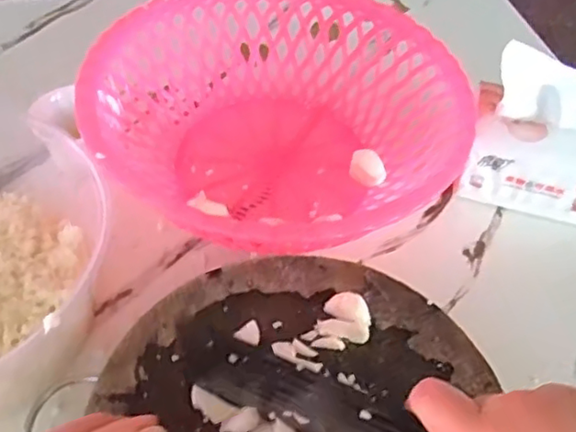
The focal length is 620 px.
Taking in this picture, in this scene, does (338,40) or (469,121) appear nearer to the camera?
(469,121)

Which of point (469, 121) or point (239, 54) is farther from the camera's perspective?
point (239, 54)

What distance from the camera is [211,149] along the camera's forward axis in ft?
1.85

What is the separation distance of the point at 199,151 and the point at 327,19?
0.18 metres

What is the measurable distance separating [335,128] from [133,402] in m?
0.32

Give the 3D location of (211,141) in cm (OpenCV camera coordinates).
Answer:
(-7.0, -6.9, 57.0)

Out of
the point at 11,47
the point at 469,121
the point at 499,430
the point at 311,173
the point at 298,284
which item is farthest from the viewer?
the point at 11,47

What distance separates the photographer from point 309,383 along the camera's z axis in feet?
1.26

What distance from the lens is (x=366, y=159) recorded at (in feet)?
1.72

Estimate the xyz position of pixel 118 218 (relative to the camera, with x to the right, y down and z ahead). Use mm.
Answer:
(-138, 2, 510)

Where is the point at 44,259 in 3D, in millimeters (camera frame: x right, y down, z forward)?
(-171, 31, 439)

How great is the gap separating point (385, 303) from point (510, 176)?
17.5cm

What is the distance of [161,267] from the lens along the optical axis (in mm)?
493

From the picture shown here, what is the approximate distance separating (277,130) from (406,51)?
0.14 metres

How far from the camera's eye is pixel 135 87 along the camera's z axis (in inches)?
21.31

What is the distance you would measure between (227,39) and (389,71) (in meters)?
0.16

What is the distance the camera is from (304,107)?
23.89 inches

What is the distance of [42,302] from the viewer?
41.1 centimetres

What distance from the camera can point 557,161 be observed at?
0.51 metres

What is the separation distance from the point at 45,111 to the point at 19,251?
13.9 cm

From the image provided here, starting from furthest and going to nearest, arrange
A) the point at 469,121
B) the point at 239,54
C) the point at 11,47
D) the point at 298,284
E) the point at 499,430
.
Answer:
the point at 11,47, the point at 239,54, the point at 469,121, the point at 298,284, the point at 499,430

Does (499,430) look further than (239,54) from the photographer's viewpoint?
No

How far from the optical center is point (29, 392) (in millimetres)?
402
